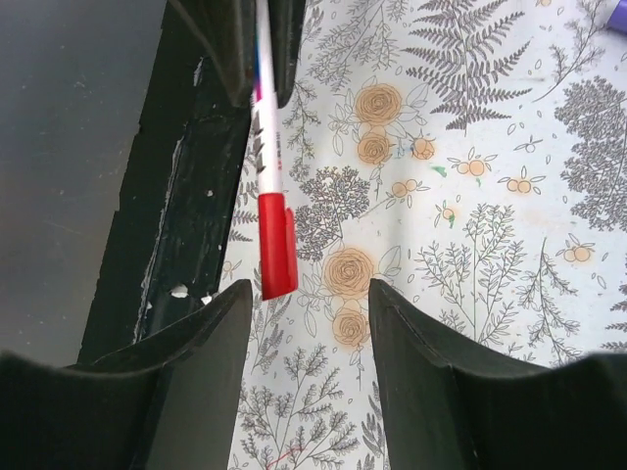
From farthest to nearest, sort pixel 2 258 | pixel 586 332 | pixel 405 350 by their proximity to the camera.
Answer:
1. pixel 2 258
2. pixel 586 332
3. pixel 405 350

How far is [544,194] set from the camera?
0.280 meters

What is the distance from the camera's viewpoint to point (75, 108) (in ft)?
1.352

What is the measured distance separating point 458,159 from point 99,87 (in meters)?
0.376

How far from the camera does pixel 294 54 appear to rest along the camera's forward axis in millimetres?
151

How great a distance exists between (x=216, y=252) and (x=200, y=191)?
0.061m

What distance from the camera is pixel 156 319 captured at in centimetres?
33.2

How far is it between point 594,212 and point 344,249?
0.590 ft

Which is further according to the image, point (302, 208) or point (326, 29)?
point (326, 29)

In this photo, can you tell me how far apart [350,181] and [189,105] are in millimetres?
183

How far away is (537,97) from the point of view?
11.69 inches

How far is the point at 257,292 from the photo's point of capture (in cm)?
31.4

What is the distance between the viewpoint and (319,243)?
0.312 meters

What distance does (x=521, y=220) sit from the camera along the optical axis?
27.9 centimetres

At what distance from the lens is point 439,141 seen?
307mm

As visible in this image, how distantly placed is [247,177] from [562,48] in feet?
0.906

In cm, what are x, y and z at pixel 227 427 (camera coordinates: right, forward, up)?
(-2.5, 11.2, -5.5)

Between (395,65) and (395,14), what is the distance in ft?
0.175

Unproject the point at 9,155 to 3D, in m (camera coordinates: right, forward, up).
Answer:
(-0.336, 0.420, 0.093)

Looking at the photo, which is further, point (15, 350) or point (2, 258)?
point (2, 258)

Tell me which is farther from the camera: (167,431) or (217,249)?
(217,249)

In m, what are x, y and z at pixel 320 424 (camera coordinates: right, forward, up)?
(0.005, 0.280, -0.135)

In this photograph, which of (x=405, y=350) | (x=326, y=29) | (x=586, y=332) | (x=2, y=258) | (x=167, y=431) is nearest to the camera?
(x=167, y=431)
